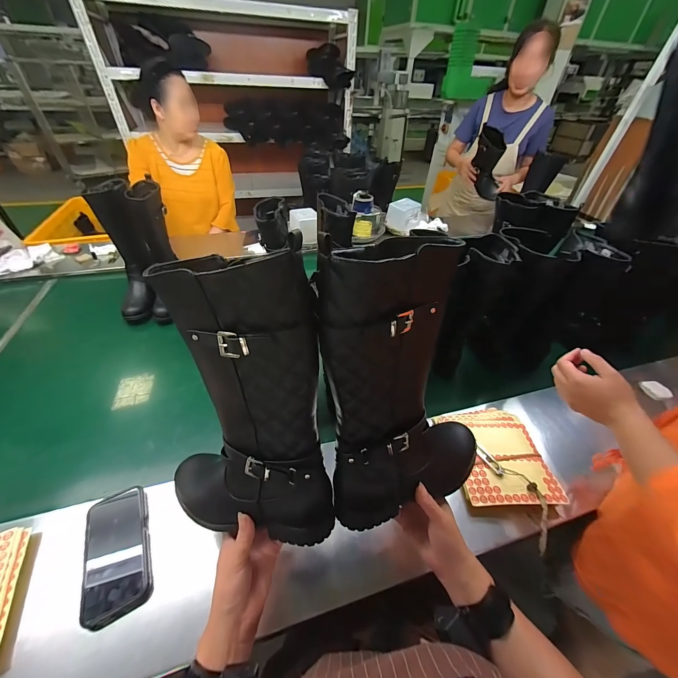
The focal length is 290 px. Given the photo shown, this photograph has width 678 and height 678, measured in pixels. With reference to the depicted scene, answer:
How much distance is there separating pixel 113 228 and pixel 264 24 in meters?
2.111

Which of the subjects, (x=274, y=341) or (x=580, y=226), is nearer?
(x=274, y=341)

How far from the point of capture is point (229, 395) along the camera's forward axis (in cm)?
30.8

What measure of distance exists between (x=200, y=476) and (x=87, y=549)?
0.798 feet

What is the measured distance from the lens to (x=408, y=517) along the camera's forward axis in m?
0.412

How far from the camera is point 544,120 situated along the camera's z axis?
1.309 metres

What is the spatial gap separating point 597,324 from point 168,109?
1629 mm

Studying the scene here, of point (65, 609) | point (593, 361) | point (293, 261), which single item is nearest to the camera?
point (293, 261)

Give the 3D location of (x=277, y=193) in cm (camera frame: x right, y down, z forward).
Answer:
(-46.4, -109.8, 220.1)

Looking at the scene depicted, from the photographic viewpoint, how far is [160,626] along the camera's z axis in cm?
38.9

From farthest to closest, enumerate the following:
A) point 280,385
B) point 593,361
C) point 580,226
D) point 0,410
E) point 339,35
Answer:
1. point 339,35
2. point 580,226
3. point 0,410
4. point 593,361
5. point 280,385

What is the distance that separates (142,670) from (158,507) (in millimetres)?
197

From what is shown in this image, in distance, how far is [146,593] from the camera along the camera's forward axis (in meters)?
0.407

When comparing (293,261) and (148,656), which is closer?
(293,261)

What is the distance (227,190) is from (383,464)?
57.12 inches

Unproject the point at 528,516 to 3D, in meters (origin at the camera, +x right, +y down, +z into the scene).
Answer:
(0.344, 0.322, 0.529)

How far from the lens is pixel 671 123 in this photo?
38.5cm

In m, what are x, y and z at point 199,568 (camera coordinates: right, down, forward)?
(-0.218, 0.357, 0.454)

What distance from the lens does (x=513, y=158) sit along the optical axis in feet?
4.707

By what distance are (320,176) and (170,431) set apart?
55.91 inches

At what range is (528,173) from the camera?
141.9 cm

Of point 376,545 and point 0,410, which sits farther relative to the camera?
point 0,410

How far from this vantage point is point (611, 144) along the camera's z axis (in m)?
1.274
